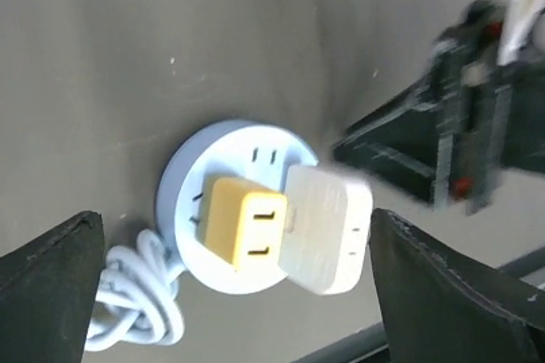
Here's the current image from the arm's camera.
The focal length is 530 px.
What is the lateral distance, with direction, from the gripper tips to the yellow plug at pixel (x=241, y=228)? 0.3 centimetres right
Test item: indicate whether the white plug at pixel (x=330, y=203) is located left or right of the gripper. right
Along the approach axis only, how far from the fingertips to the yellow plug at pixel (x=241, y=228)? 5.5 centimetres
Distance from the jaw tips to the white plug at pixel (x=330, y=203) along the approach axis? 7.8 centimetres
